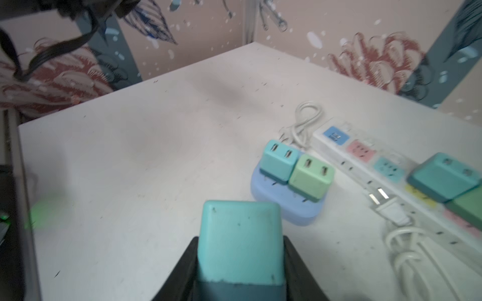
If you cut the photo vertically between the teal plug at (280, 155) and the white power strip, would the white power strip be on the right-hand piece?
Yes.
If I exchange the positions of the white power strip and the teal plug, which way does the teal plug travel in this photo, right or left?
Right.
